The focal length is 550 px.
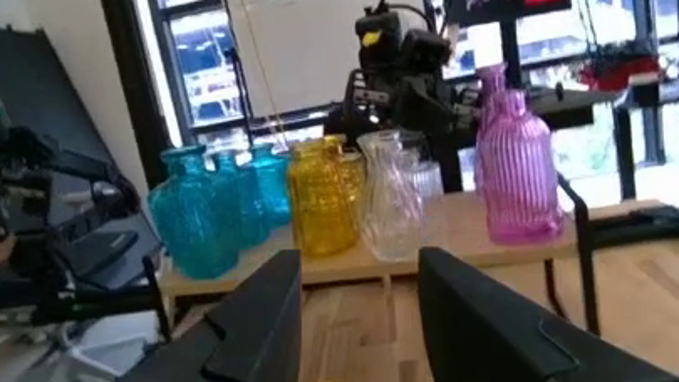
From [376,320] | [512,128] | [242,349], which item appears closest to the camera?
[242,349]

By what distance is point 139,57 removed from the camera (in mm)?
765

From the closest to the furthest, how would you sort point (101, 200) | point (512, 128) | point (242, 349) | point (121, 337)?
point (242, 349), point (512, 128), point (101, 200), point (121, 337)

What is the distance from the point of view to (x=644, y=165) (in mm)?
3498

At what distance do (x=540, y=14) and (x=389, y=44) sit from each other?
25.57 inches

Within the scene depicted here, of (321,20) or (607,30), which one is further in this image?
(607,30)

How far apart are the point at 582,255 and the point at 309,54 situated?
2.886m

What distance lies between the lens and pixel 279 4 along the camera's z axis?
10.255ft

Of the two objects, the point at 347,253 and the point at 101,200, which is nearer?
the point at 347,253

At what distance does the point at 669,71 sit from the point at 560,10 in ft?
4.963

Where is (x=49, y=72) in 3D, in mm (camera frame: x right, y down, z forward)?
(-1757, -715, 3180)

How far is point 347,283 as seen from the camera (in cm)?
82.3

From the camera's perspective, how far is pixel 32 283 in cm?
87.4

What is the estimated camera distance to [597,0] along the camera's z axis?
3.447m

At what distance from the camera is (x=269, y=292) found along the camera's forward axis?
8.3 cm

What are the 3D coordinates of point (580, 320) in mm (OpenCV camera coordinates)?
(264, 142, 615)

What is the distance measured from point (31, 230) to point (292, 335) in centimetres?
91.3

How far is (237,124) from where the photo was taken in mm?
3561

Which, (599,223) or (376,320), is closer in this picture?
(376,320)

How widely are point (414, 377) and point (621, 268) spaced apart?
33.2 cm

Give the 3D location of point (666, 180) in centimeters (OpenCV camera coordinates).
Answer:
(198.4, -6.8, 341.0)

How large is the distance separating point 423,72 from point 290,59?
2.631m

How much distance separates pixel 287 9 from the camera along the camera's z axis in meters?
3.129
